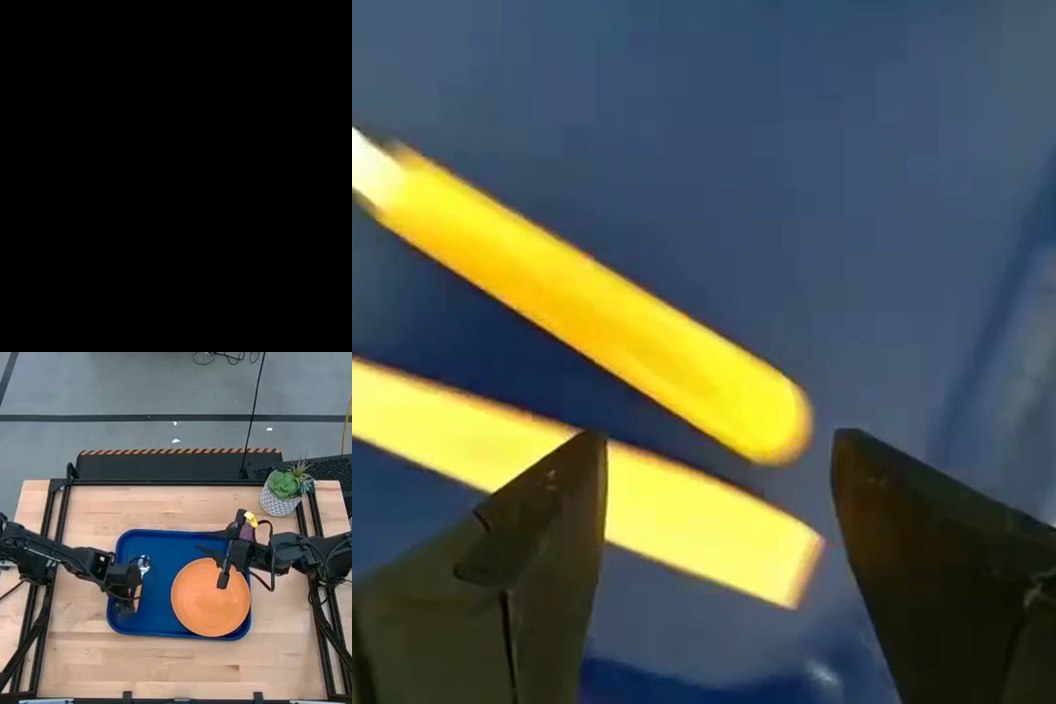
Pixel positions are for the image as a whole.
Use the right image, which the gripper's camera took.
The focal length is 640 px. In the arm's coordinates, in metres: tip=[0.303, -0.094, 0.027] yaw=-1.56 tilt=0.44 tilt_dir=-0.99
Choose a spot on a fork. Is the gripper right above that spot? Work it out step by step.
Fork: at (560, 293)
Spot straight below the gripper: (656, 429)
Offset right in the picture: about -0.022 m
Offset up in the picture: about 0.029 m
Picture right, in the arm's axes = (cos(yaw), sin(yaw)) = (cos(-1.56), sin(-1.56)) = (0.011, -1.000)
Picture up, in the arm's axes = (-sin(yaw), cos(yaw)) = (1.000, 0.011)
Move = offset right * picture right + offset up * picture up = -0.022 * (0.011, -1.000) + 0.029 * (1.000, 0.011) = (0.029, 0.022) m
New position = tip + move = (0.303, -0.094) + (0.029, 0.022) = (0.332, -0.072) m
Distance to move = sqrt(0.029^2 + 0.022^2) = 0.036 m
Lined up (within 0.02 m)? 0.036 >= 0.02, so no
